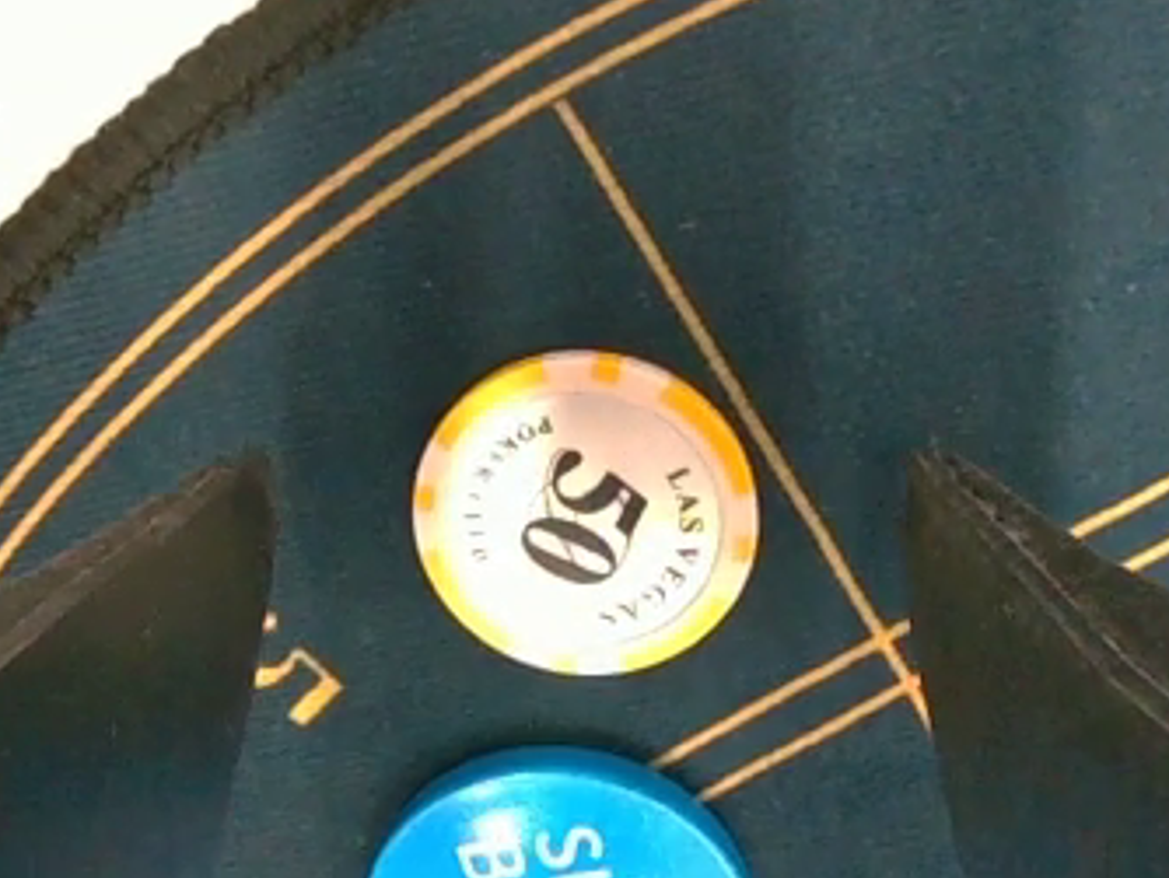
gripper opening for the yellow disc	4 cm.
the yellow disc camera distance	16 cm.
